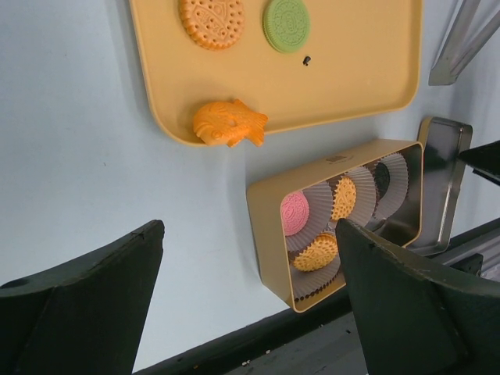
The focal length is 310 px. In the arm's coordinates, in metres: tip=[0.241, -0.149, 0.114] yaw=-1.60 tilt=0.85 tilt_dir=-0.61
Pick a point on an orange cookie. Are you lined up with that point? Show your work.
Orange cookie: pixel (214, 23)
Going straight down, the gripper lands at: (178, 189)
Gap right in the image ≈ 0.028 m
Gap up in the image ≈ 0.120 m
Image right, in the arm's axes = (cos(yaw), sin(yaw)) = (cos(-1.60), sin(-1.60)) = (-0.029, -1.000)
Image up, in the arm's axes = (-sin(yaw), cos(yaw)) = (1.000, -0.029)
Move = gap right × image right + gap up × image up = 0.028 × (-0.029, -1.000) + 0.120 × (1.000, -0.029) = (0.119, -0.031) m
Goal = tip + move = (0.241, -0.149) + (0.119, -0.031) = (0.360, -0.180) m
Length of the move = √(0.119² + (-0.031)²) = 0.123 m
Lined up (within 0.02 m)? 0.123 ≥ 0.02, so no
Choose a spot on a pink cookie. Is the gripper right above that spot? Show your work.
Pink cookie: pixel (294, 205)
Going straight down, the gripper lands at: (178, 189)
Gap right in the image ≈ 0.102 m
Gap up in the image ≈ -0.023 m
Image right, in the arm's axes = (cos(yaw), sin(yaw)) = (cos(-1.60), sin(-1.60)) = (-0.029, -1.000)
Image up, in the arm's axes = (-sin(yaw), cos(yaw)) = (1.000, -0.029)
Move = gap right × image right + gap up × image up = 0.102 × (-0.029, -1.000) + (-0.023) × (1.000, -0.029) = (-0.026, -0.101) m
Goal = tip + move = (0.241, -0.149) + (-0.026, -0.101) = (0.215, -0.250) m
Length of the move = √((-0.026)² + (-0.101)²) = 0.104 m
Lined up (within 0.02 m)? 0.104 ≥ 0.02, so no
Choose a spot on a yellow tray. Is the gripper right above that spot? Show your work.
Yellow tray: pixel (362, 46)
Going straight down, the gripper lands at: (178, 189)
Gap right in the image ≈ 0.197 m
Gap up in the image ≈ 0.127 m
Image right, in the arm's axes = (cos(yaw), sin(yaw)) = (cos(-1.60), sin(-1.60)) = (-0.029, -1.000)
Image up, in the arm's axes = (-sin(yaw), cos(yaw)) = (1.000, -0.029)
Move = gap right × image right + gap up × image up = 0.197 × (-0.029, -1.000) + 0.127 × (1.000, -0.029) = (0.121, -0.201) m
Goal = tip + move = (0.241, -0.149) + (0.121, -0.201) = (0.362, -0.350) m
Length of the move = √(0.121² + (-0.201)²) = 0.235 m
Lined up (within 0.02 m)? 0.235 ≥ 0.02, so no
